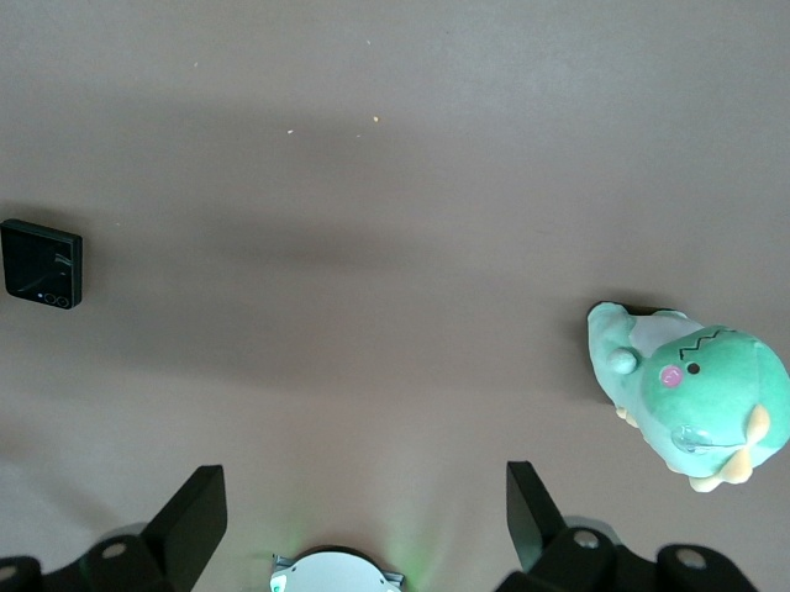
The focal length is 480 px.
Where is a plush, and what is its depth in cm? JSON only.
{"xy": [704, 391], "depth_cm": 35.1}
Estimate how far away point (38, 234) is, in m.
0.478
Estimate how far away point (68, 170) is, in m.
0.467
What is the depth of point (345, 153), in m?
0.450
